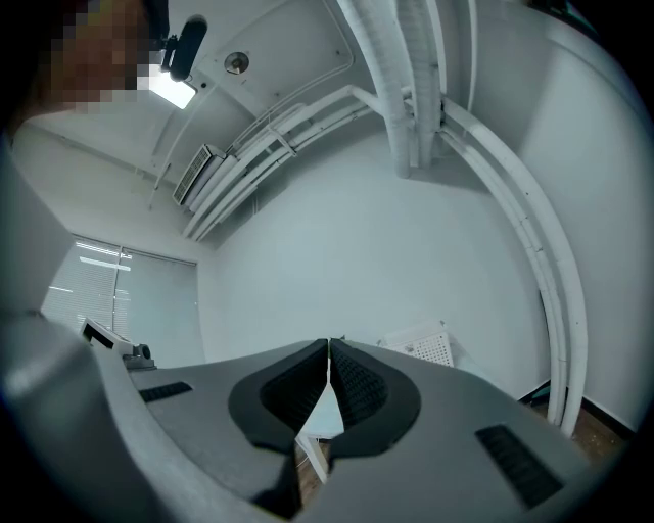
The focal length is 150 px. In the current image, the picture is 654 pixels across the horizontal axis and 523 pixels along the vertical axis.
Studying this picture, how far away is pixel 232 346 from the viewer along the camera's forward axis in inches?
63.66

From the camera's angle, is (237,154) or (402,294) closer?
(402,294)

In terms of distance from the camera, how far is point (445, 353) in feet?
1.71

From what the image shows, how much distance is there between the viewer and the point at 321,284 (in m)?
1.24

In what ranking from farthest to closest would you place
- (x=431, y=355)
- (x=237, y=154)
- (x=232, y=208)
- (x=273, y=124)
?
(x=232, y=208) → (x=237, y=154) → (x=273, y=124) → (x=431, y=355)

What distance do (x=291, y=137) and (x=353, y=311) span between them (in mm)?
1678

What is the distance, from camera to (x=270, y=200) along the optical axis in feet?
5.82

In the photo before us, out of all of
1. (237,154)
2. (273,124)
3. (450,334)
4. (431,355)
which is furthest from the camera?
(237,154)

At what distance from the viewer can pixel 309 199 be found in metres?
1.48

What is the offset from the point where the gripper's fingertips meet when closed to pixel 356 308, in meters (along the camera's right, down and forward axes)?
(0.200, 0.286, 0.968)

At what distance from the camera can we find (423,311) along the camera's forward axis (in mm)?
875

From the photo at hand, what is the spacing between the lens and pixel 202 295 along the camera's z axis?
5.838 feet

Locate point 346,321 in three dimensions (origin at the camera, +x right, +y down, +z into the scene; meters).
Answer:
(0.129, 0.435, 1.085)

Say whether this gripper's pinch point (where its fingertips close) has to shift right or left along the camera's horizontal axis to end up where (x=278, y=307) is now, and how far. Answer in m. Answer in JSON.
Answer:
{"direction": "left", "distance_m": 0.475}

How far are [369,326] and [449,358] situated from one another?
557mm

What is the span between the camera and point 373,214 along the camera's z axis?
1156 millimetres

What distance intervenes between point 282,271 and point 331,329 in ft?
2.34

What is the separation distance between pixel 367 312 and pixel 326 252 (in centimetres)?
56.9

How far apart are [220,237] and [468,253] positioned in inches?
121.77

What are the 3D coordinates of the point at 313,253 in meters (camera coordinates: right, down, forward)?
(-0.140, -0.072, 1.328)

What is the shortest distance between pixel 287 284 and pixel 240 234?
3.790 feet

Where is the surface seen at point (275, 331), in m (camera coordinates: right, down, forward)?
(-0.515, 0.664, 1.356)

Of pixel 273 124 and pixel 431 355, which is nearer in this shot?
pixel 431 355

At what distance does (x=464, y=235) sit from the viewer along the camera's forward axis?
0.83m

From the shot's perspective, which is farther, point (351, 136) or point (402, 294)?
point (351, 136)

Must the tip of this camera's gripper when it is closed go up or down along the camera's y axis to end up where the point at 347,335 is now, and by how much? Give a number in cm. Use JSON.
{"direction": "down", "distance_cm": 48.5}

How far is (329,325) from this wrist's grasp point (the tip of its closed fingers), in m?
1.12
